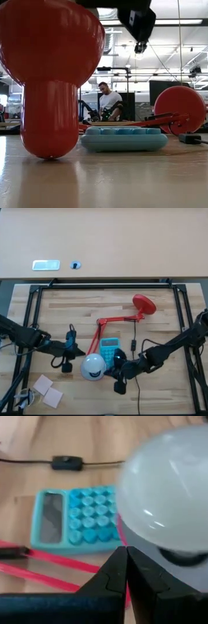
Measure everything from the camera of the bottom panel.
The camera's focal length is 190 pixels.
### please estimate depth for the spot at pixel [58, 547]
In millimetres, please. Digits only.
251

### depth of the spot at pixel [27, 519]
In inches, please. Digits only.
12.0

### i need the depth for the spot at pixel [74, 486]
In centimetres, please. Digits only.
34.2

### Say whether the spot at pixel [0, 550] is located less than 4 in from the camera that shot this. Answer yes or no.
No

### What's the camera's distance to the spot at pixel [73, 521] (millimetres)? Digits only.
269

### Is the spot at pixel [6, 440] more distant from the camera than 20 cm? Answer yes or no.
Yes

